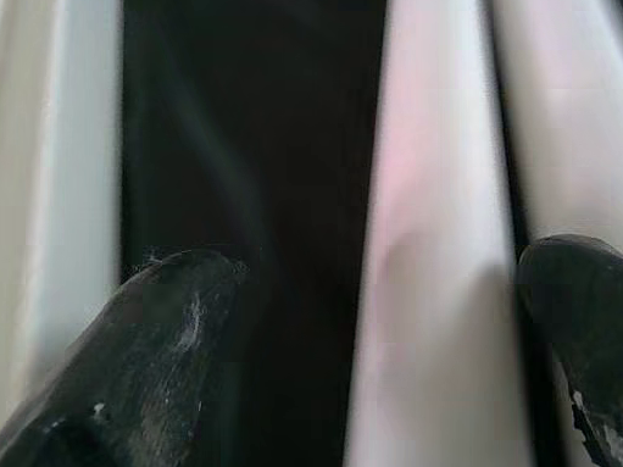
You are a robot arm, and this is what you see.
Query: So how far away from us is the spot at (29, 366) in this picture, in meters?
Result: 0.09 m.
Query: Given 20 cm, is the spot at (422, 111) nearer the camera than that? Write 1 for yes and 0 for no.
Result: 1
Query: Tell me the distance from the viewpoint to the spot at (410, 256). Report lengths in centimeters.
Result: 10 cm.
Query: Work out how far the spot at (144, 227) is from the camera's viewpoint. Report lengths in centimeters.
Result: 13 cm.
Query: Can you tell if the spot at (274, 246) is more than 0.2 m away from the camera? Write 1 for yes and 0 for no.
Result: 0
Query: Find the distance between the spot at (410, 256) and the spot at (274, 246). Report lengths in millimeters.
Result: 36 mm.
